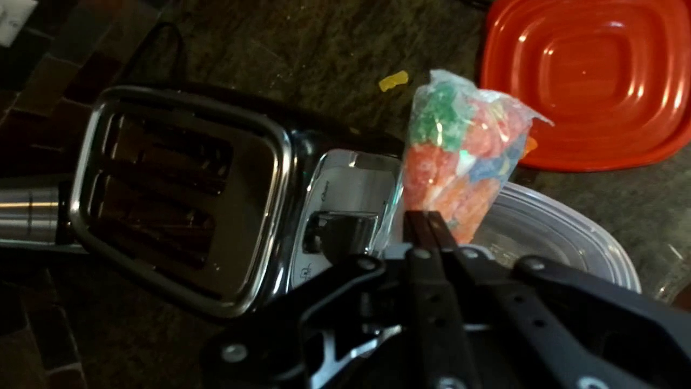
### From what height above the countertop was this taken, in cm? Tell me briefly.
It's 37.2 cm up.

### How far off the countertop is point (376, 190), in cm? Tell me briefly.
Its height is 8.2 cm.

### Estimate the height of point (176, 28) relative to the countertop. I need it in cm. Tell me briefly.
Its height is 0.0 cm.

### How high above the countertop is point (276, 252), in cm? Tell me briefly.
It's 17.5 cm up.

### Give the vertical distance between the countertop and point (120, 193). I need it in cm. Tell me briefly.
It's 16.3 cm up.

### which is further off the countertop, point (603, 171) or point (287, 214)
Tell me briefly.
Point (287, 214) is higher.

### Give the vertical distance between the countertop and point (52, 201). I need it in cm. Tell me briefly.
It's 8.5 cm up.

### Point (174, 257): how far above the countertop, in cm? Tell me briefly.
It's 17.7 cm up.

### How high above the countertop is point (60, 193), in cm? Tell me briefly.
Its height is 7.9 cm.

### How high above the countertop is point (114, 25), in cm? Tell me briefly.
Its height is 4.4 cm.

